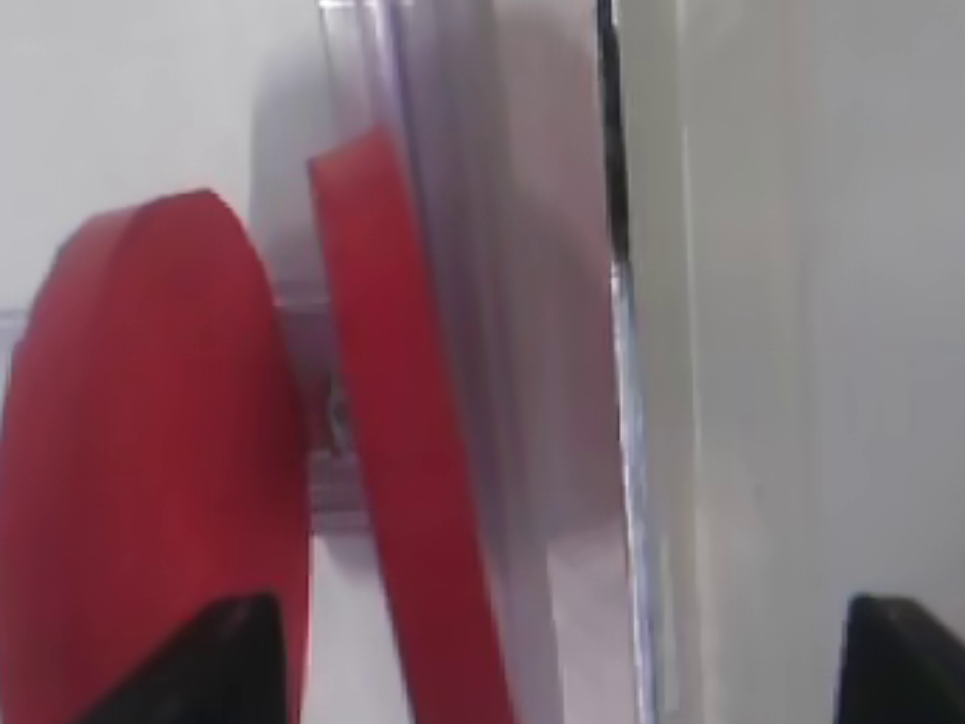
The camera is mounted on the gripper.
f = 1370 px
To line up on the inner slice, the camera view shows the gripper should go up.
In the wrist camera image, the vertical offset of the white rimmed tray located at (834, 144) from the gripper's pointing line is 1.1 inches up.
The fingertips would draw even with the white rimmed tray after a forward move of 2.9 inches.
